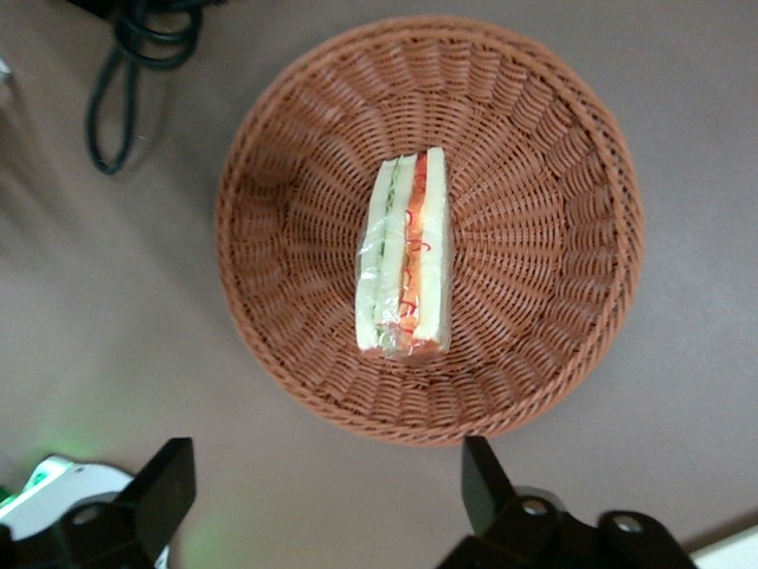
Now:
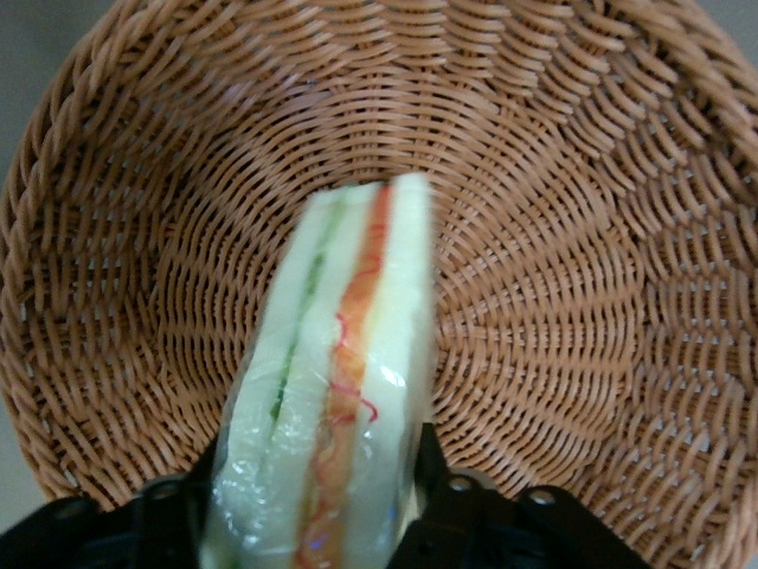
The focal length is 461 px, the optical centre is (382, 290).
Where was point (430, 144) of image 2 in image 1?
[436, 132]
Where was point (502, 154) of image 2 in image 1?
[476, 135]
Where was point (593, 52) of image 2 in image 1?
[513, 80]
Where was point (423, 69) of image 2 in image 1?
[431, 92]
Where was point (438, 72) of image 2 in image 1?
[439, 93]
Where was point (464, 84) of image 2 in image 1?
[454, 98]
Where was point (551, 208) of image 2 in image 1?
[505, 163]
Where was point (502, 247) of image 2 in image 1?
[478, 186]
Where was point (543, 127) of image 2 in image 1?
[499, 118]
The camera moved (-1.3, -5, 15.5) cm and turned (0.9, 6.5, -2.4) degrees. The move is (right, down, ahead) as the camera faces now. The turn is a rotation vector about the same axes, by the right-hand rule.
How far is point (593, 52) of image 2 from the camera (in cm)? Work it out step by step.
Same point in image 1: (513, 80)
Lens distortion: small
Corrected for the turn = (513, 80) rotated by (-0.9, -6.5, 2.4) degrees = (465, 98)
Shift in x = 465 − 593 = -128 px
Pixels from centre = 465 − 382 = 83 px
Depth = (focal length × move right − pixels from centre × move ahead) ÷ shift = (461 × (-1.3) − 83 × 15.5) ÷ (-128) = (-599.3 − 1286.5) ÷ (-128) = -1885.8 ÷ (-128) = 14.7 cm
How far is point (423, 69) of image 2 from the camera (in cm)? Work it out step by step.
Same point in image 1: (431, 92)
Lens distortion: small
Corrected for the turn = (431, 92) rotated by (-0.9, -6.5, 2.4) degrees = (386, 103)
Shift in x = 386 − 423 = -37 px
Pixels from centre = 386 − 382 = 4 px
Depth = (focal length × move right − pixels from centre × move ahead) ÷ shift = (461 × (-1.3) − 4 × 15.5) ÷ (-37) = (-599.3 − 62) ÷ (-37) = -661.3 ÷ (-37) = 17.9 cm
